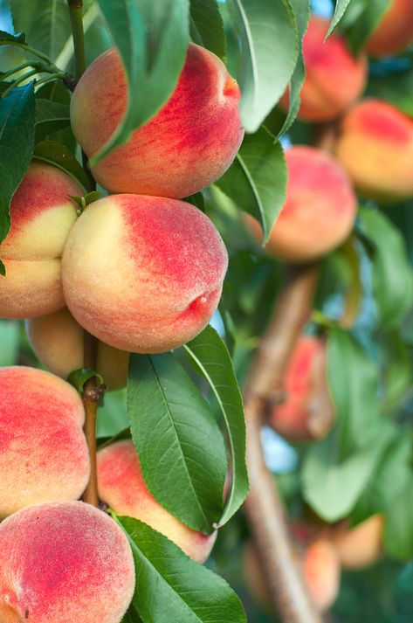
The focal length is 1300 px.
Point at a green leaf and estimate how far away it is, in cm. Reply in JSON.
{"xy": [229, 406], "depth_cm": 57.6}
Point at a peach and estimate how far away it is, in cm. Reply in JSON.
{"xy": [167, 134], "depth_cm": 50.9}
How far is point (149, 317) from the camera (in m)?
0.511
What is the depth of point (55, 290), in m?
0.534
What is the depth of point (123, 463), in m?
0.565
